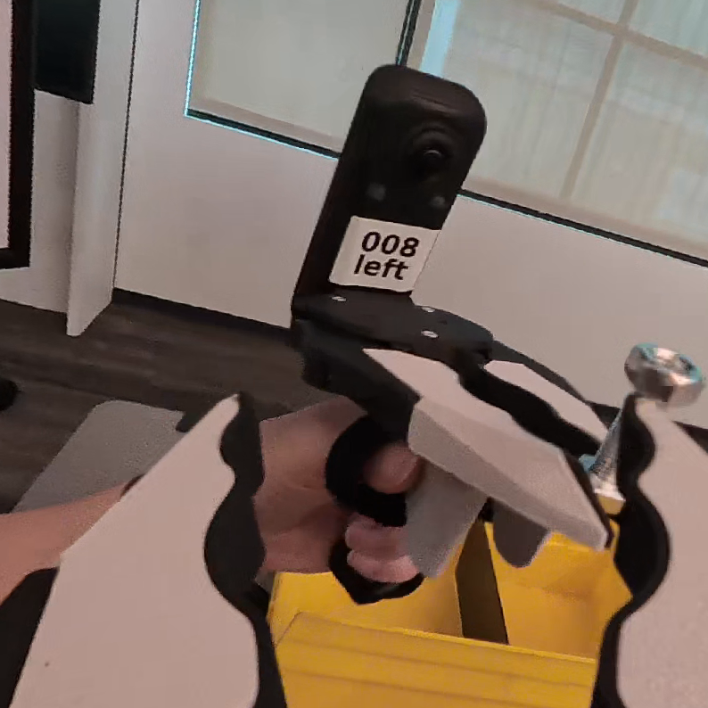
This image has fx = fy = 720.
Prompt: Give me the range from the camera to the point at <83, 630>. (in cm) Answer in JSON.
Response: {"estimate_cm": 8}

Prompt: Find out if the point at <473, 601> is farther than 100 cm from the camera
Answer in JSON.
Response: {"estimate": false}

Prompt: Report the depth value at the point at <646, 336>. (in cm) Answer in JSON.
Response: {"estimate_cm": 305}

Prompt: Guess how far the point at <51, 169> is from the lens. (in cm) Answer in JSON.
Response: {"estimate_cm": 266}

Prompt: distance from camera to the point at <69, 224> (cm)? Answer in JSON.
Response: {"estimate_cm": 270}

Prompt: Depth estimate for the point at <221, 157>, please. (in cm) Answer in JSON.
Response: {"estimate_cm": 286}

